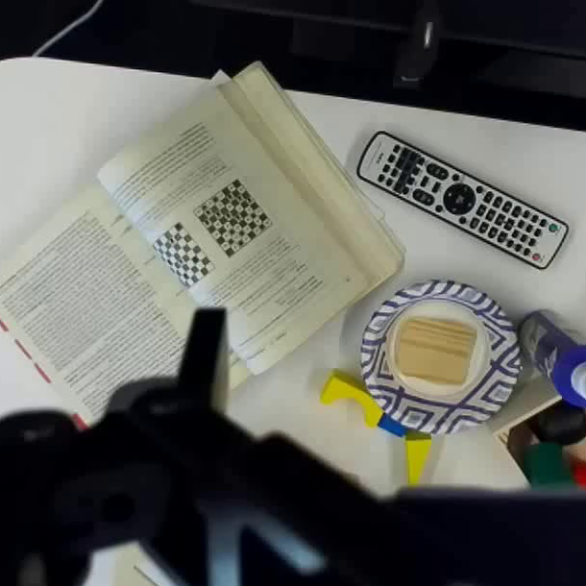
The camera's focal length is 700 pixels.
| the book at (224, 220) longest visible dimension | 354 mm. |
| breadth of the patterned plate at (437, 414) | 147 mm. |
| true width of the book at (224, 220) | 237 mm. |
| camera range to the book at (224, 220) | 639 mm. |
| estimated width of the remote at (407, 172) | 50 mm. |
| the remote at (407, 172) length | 210 mm. |
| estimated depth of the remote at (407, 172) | 672 mm. |
